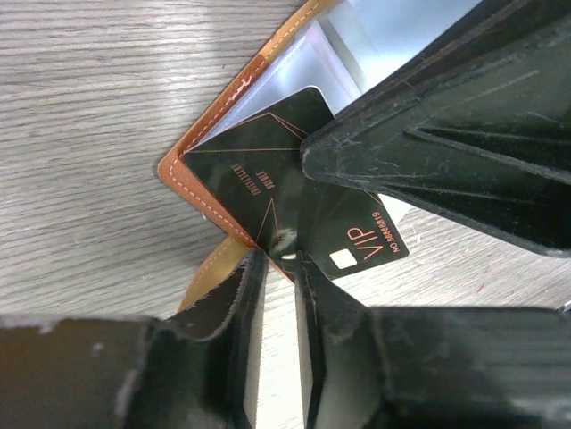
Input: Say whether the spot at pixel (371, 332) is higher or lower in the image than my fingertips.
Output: lower
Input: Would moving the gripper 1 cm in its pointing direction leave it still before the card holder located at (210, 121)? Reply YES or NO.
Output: YES
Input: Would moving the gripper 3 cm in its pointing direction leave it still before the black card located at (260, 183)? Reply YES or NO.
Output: NO
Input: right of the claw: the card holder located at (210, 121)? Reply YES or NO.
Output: NO
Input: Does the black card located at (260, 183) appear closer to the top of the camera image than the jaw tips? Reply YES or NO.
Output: YES
